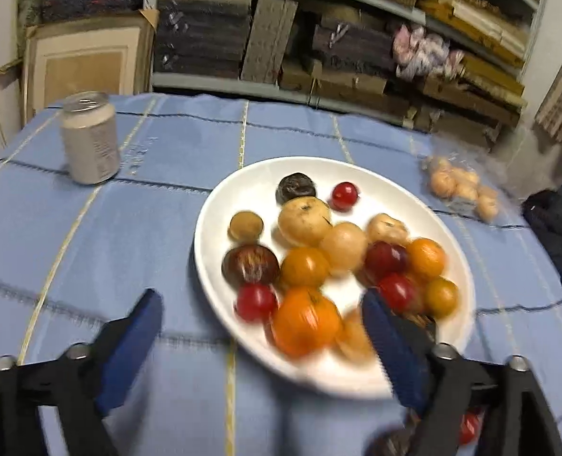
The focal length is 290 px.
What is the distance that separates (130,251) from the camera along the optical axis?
0.230 meters

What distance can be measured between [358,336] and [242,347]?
8.1cm

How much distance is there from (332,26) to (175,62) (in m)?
0.681

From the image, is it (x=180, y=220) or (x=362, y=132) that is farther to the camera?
(x=362, y=132)

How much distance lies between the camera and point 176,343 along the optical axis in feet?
0.612

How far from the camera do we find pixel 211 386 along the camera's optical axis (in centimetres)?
17.1

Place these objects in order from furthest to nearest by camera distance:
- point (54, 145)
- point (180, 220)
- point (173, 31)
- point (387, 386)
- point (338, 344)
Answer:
point (173, 31) > point (54, 145) > point (180, 220) > point (338, 344) > point (387, 386)

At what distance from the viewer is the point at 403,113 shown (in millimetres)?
1246

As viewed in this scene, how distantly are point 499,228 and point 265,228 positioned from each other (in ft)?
1.318

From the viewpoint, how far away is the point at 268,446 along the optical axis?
15.0cm

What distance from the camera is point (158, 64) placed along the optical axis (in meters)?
1.030

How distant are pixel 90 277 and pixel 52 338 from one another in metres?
0.063

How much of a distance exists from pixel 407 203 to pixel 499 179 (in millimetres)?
217

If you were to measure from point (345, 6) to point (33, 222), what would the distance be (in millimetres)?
1301

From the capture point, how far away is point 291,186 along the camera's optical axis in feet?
0.965

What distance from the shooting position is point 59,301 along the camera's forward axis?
0.177 m

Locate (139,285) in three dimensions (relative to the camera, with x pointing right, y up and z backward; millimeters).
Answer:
(-111, -47, -210)

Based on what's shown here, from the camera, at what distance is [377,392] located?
0.154 metres

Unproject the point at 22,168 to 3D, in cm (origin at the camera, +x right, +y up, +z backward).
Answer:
(-32.0, 7.0, -25.1)

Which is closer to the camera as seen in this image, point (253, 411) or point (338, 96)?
point (253, 411)

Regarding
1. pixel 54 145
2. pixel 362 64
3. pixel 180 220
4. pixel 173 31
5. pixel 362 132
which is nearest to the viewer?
pixel 180 220

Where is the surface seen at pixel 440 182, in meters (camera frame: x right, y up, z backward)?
(0.246, 0.066, -0.397)

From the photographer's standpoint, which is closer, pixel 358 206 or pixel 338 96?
pixel 358 206
